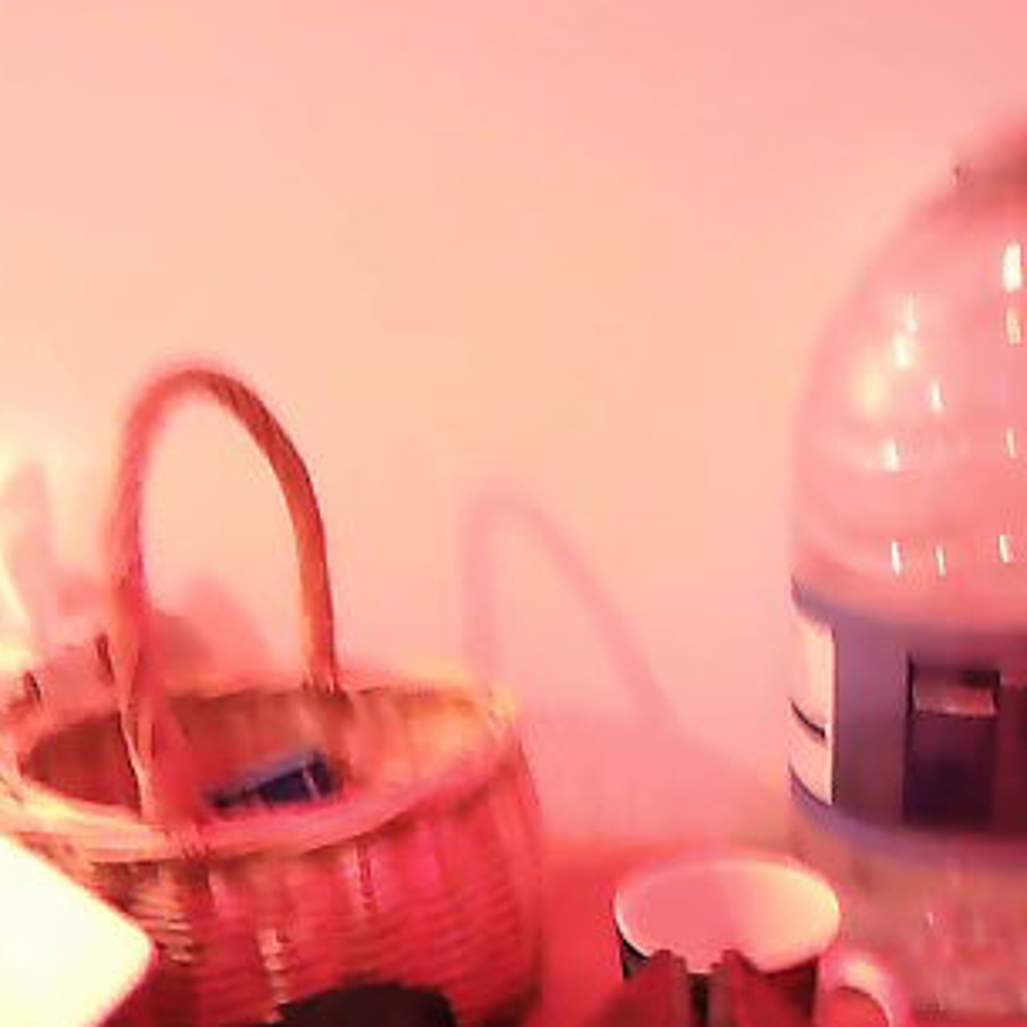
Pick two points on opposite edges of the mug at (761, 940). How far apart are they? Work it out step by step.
Physical size ≈ 11.3 cm
Opposite edges: (626, 881), (907, 1005)
Size in pixels = √((907 − 626)² + (1005 − 881)²) = 307 px
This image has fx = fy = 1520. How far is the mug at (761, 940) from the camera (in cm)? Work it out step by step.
Depth = focal length × physical size / size in pixels = 1520 × 11.3 / 307 = 55.9 cm
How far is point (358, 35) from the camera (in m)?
0.659
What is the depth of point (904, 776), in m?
0.585
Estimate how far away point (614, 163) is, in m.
0.656
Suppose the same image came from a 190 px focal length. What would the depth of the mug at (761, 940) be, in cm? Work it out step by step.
Depth = focal length × physical size / size in pixels = 190 × 11.3 / 307 = 7.0 cm
